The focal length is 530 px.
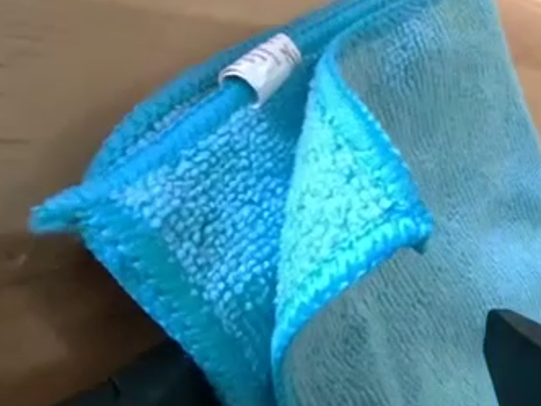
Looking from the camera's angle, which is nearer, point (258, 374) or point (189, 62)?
point (258, 374)

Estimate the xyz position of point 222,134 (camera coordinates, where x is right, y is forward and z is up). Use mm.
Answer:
(-8, 96, 12)

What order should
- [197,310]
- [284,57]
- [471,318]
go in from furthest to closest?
[471,318]
[284,57]
[197,310]

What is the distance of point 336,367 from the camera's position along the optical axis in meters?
0.109

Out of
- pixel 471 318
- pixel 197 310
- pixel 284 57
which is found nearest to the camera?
pixel 197 310

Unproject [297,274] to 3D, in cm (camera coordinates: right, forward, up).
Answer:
(0.5, 8.7, -1.2)

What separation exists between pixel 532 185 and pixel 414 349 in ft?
0.272

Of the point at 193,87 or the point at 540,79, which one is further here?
the point at 540,79

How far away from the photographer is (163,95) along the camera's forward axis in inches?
3.79

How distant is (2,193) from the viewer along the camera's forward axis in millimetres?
89

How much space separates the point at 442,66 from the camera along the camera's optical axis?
5.92 inches

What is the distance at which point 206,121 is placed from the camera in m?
0.095

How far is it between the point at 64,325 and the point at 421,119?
10.1cm

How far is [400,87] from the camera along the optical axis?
0.452 ft

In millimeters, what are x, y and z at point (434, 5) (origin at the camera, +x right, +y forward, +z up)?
(47, 151, 56)

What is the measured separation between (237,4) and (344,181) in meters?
0.057

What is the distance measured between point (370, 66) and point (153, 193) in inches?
2.76

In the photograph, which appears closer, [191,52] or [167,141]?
[167,141]

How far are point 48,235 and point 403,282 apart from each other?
8.0 centimetres

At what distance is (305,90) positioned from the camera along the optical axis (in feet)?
0.362

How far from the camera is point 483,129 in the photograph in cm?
16.1

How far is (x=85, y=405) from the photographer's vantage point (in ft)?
0.216

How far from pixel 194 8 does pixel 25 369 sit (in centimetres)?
7.8
